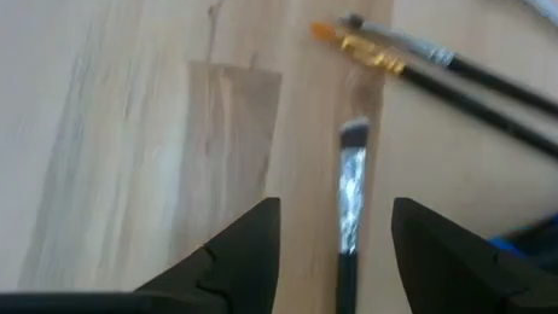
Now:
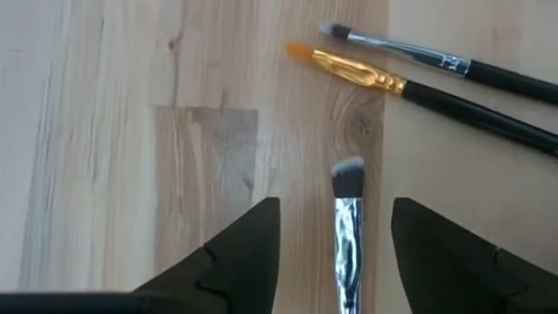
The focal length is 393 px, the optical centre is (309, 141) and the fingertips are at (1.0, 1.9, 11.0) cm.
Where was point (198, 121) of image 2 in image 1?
[229, 77]
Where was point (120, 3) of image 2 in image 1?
out of view
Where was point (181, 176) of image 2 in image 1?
[210, 122]
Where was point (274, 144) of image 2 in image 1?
[294, 103]
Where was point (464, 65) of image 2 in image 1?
[447, 58]
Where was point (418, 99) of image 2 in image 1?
[411, 80]
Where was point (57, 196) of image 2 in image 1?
[87, 130]
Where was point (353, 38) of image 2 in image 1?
[366, 26]
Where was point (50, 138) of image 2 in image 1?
[85, 75]
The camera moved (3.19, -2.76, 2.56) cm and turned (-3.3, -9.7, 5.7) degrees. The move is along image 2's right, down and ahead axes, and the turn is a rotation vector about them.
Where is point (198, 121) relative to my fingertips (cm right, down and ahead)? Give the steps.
Match in image 1: (229, 77)
Lens distortion: small
With the camera's turn undone = (229, 77) rotated by (3.3, 9.7, -5.7) degrees = (289, 60)
Parallax in x = 289 - 198 = 91 px
Pixels from centre = 289 - 309 = -20 px
Depth = (focal length · move right - pixels from centre · move ahead) / parallax = (393 · 3.19 - (-20) · 2.56) / 91 = (1253.67 - (-51.2)) / 91 = 1304.87 / 91 = 14.3 cm
Right of the camera = (x - centre x) · depth / focal length = (198 - 309) · 14.3 / 393 = -4.0 cm
Down from the camera = (y - centre y) · depth / focal length = (121 - 141) · 14.3 / 393 = -0.7 cm
Offset = (right, down, depth) - fingertips = (-4.0, -0.7, 14.3) - (1.0, 1.9, 11.0) = (-5.0, -2.6, 3.3) cm
Would closing now pinch that exact spot? no
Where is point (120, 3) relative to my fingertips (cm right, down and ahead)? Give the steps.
Match in image 1: out of view, so can't triangulate
Estimated depth ≈ 15.2 cm
Right of the camera = (x - centre x) · depth / focal length = (120 - 309) · 15.2 / 393 = -7.3 cm
Down from the camera = (y - centre y) · depth / focal length = (3 - 141) · 15.2 / 393 = -5.3 cm
Offset = (right, down, depth) - fingertips = (-7.3, -5.3, 15.2) - (1.0, 1.9, 11.0) = (-8.3, -7.2, 4.2) cm
Would closing now pinch that exact spot? no
